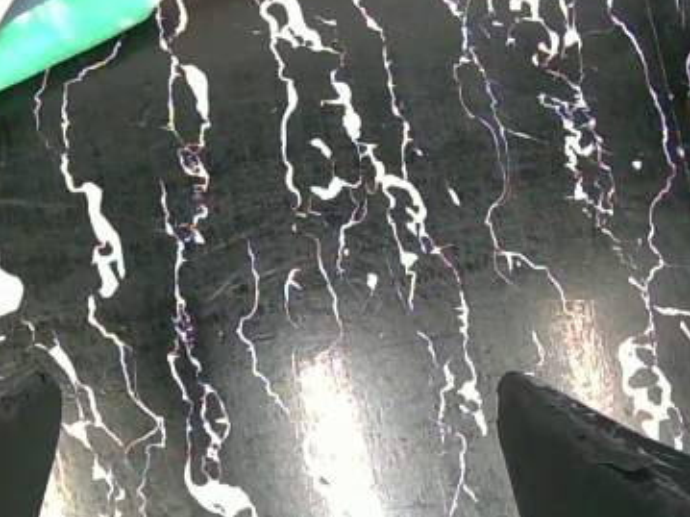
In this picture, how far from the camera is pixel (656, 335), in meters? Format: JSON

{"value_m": 0.389}

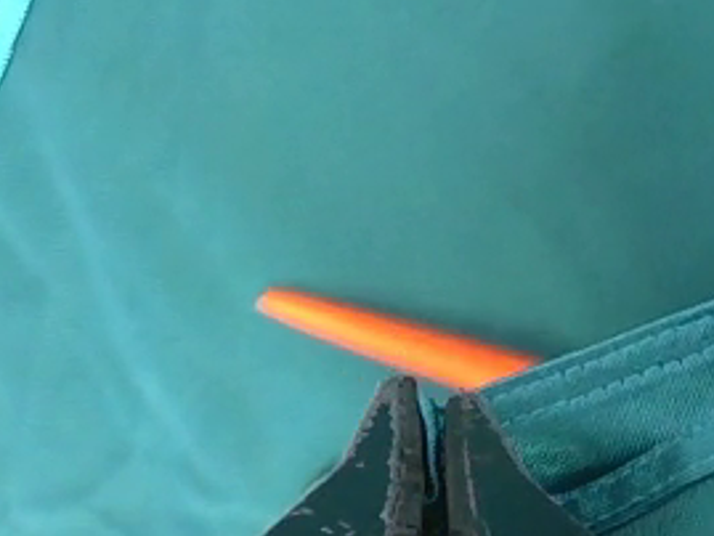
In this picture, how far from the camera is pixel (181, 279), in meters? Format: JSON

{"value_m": 0.225}

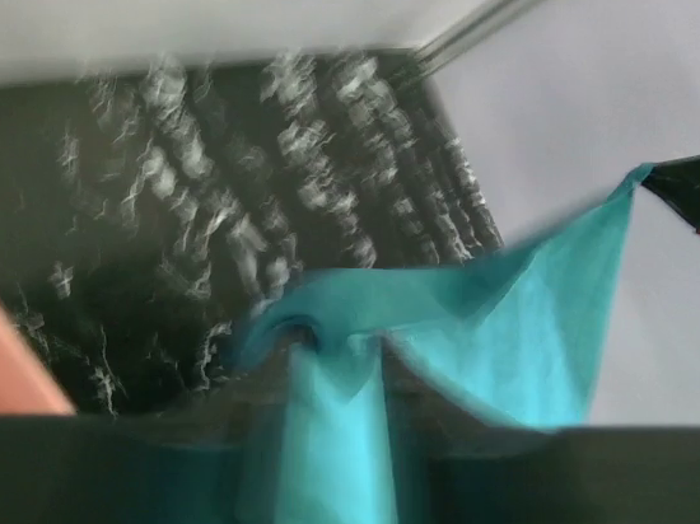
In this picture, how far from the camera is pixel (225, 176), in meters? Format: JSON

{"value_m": 0.393}

